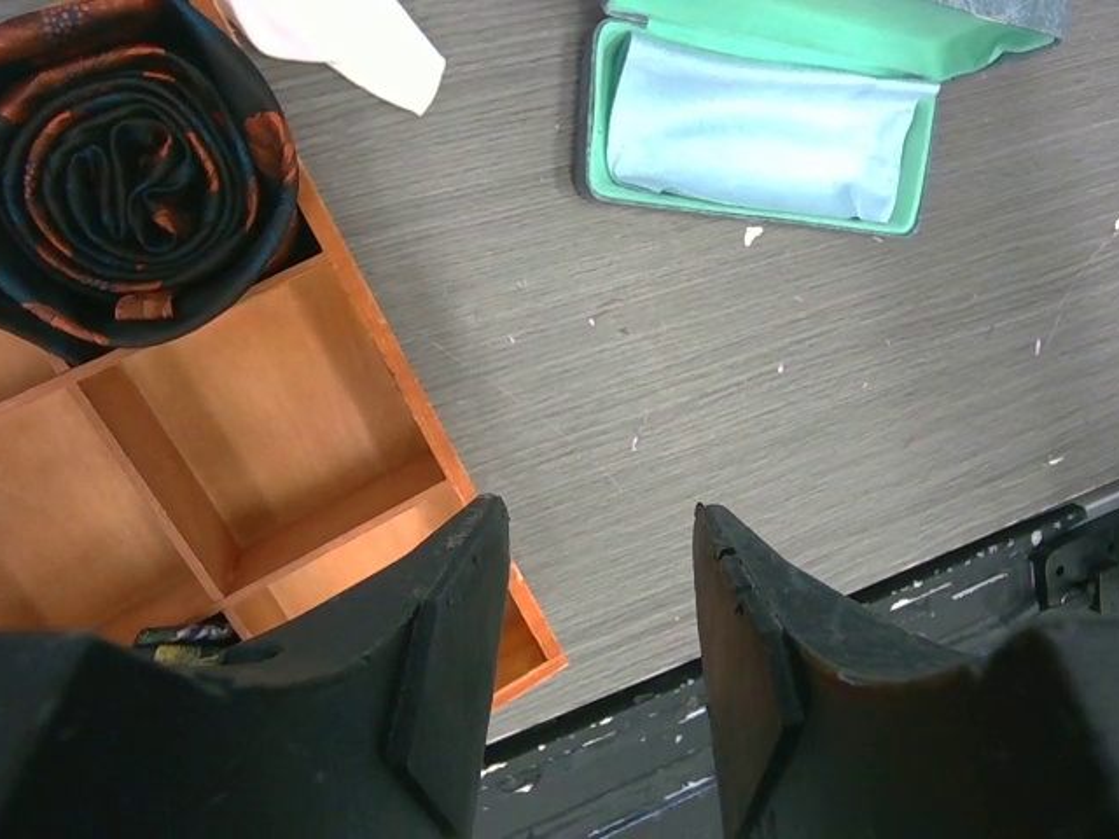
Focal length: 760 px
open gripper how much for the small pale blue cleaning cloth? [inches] Best guess: 2.3 inches.
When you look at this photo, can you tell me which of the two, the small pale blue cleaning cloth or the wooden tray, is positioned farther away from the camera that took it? It's the small pale blue cleaning cloth.
